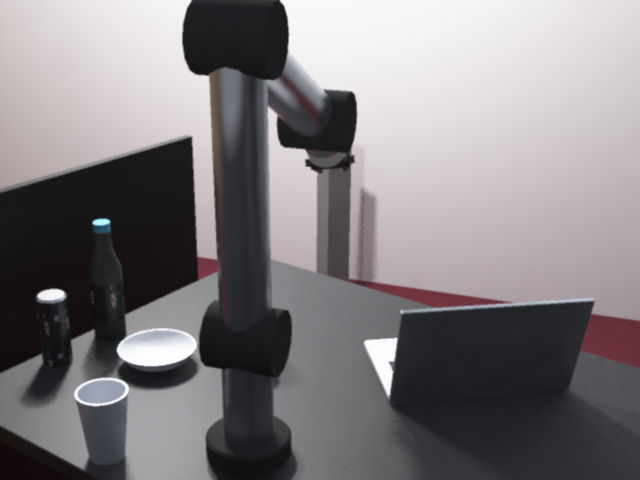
Prompt: The cup near (103,419) and the bottle near (106,287): distance, in meters? Round it. Answer in JSON.
Response: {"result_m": 0.4}

Prompt: The point at (376,1) and the can near (54,328): distance, in meters? Round it. Answer in JSON.
Response: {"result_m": 2.4}

Prompt: The point at (264,143) and the point at (252,79): distance, in meters? Round it. Answer in JSON.
Response: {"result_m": 0.1}

Prompt: The point at (566,379) and the bowl near (156,349): distance, in meters? Round it. Answer in JSON.
Response: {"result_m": 0.7}

Prompt: The point at (417,351) and the point at (367,200): distance, in meters? Round it. Answer in JSON.
Response: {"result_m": 2.5}

Prompt: What is the depth value of the cup near (103,419), in meters? Round it. Answer in JSON.
Response: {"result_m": 1.3}

Prompt: Figure out the depth difference between the point at (367,200) and the closer bowl near (156,349)
[meters] Round it. Answer in JSON.
Response: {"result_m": 2.2}

Prompt: How far back from the lens is the bottle near (106,287), in meters? Round it. Answer in JSON.
Response: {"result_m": 1.7}

